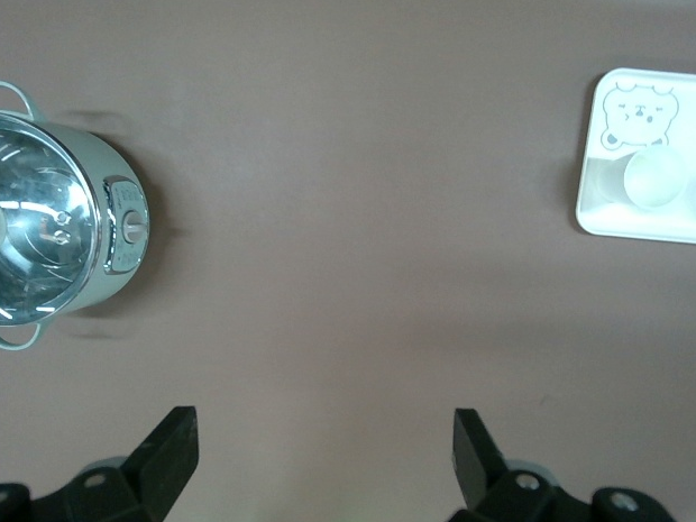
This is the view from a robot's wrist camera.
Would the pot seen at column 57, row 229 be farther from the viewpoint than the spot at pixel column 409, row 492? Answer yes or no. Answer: No
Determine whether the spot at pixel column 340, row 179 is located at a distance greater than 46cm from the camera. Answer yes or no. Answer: Yes
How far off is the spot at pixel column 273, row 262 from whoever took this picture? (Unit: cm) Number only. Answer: 62.6
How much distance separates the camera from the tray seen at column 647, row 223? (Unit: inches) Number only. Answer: 23.4
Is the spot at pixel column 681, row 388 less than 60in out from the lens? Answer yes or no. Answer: Yes
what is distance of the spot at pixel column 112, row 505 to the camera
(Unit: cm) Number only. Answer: 9.9
